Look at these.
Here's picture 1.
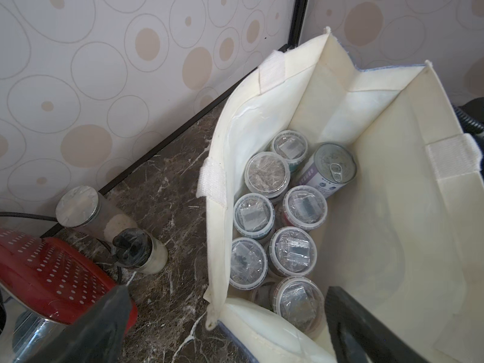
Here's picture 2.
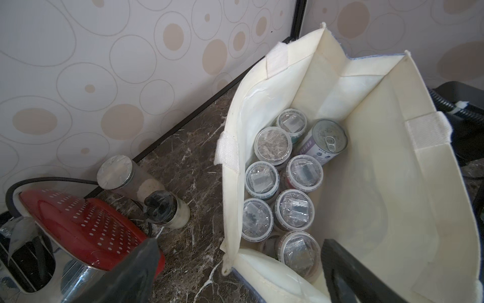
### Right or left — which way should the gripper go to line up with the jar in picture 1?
left

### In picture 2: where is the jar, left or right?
left

